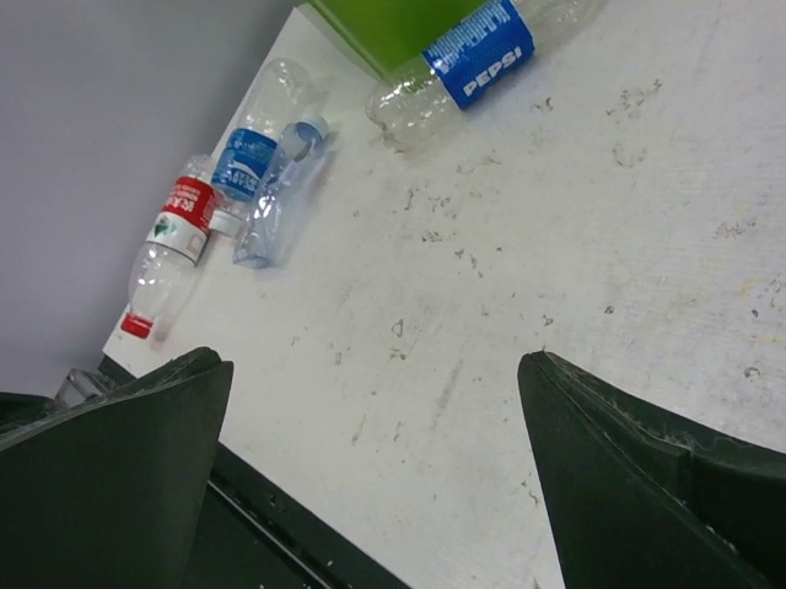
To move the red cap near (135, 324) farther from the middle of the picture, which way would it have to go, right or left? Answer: left
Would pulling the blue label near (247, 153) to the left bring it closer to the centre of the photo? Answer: no
